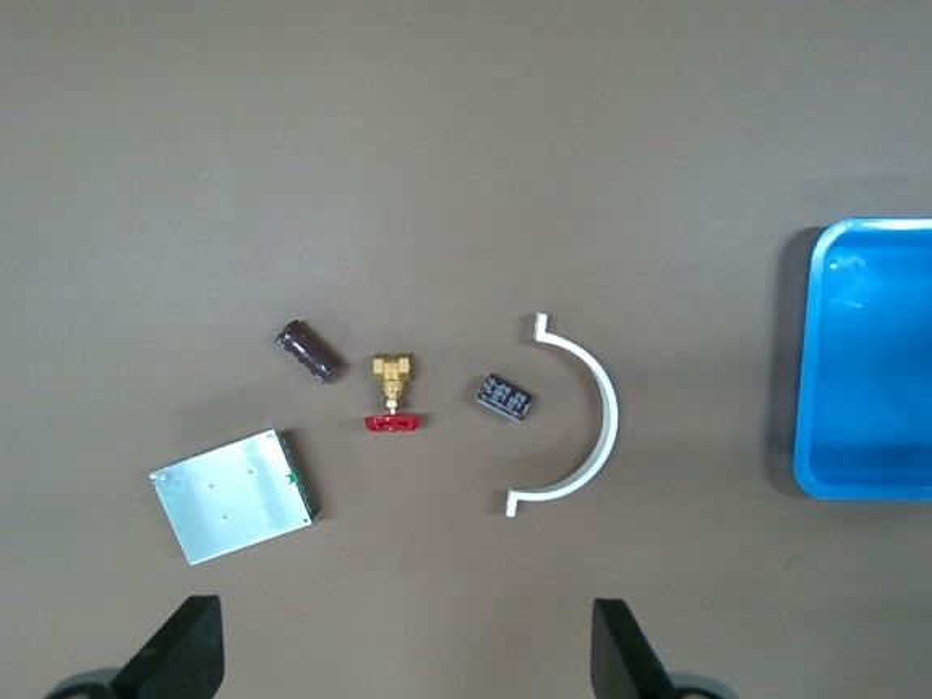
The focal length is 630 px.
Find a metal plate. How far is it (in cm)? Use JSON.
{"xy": [237, 495], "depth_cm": 59.6}
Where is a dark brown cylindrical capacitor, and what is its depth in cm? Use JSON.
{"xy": [295, 339], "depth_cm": 58.8}
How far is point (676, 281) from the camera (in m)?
0.602
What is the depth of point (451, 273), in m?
0.603
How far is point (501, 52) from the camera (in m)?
0.574
